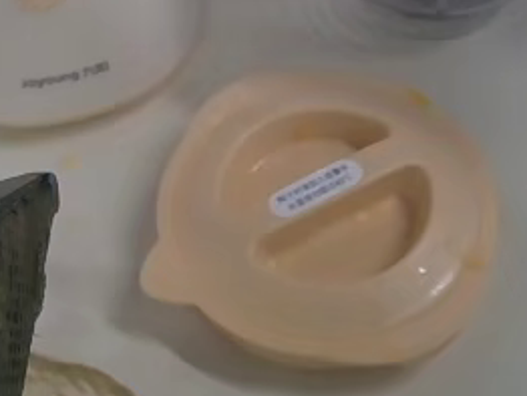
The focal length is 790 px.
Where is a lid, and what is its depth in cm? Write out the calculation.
Pixel: (330, 208)
Endpoints: (162, 185), (491, 256)
Span in the image = sqrt((491 - 162)^2 + (256 - 185)^2) = 337 px
Actual span ≈ 12.2 cm
Distance = focal length * actual span / span in the image = 790 * 12.2 / 337 = 28.6 cm
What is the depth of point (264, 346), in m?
0.259
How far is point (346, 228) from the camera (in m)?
0.288
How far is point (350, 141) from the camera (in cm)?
31.7
